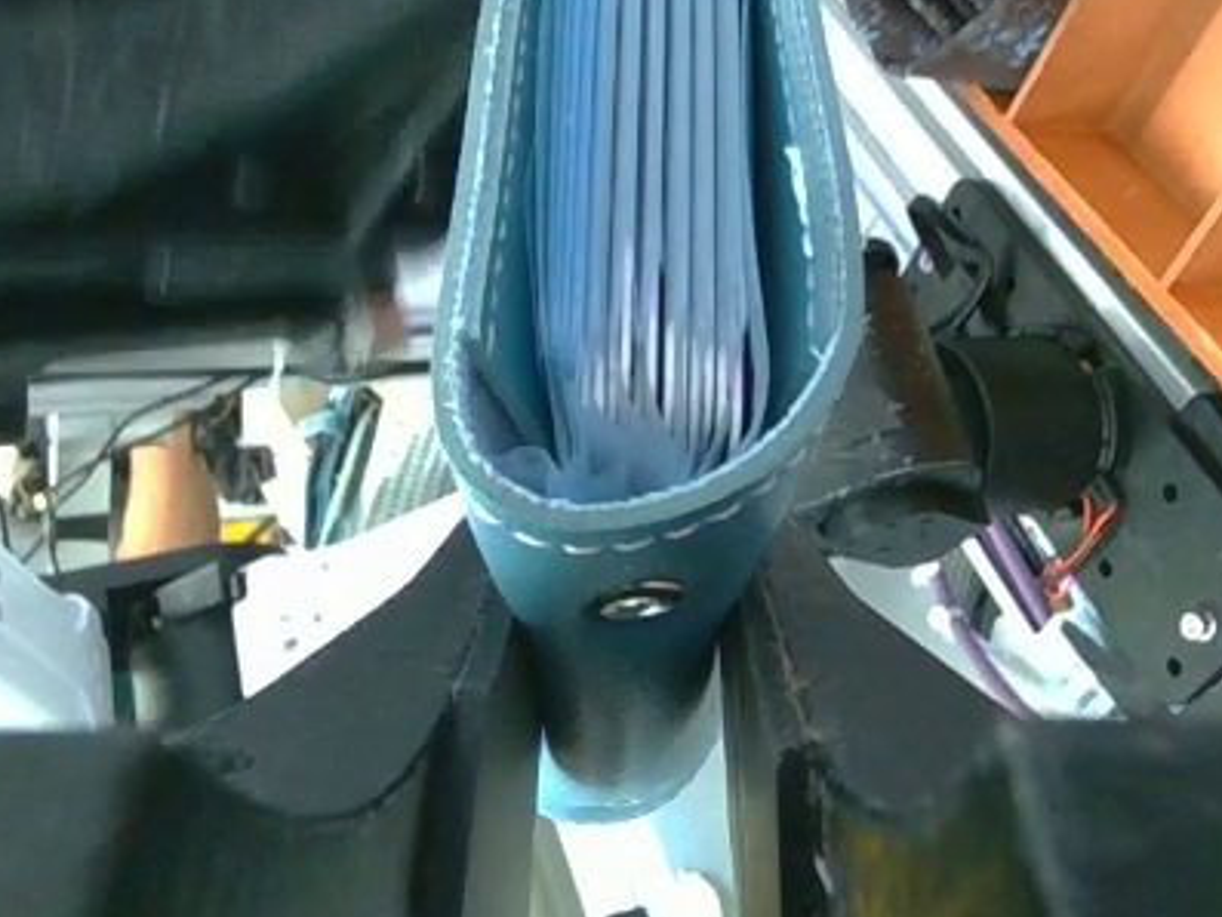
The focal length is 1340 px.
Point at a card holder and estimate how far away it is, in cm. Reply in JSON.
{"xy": [651, 296], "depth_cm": 9.6}
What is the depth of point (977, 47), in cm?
42.1
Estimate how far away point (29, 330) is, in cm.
15.7
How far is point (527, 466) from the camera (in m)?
0.091
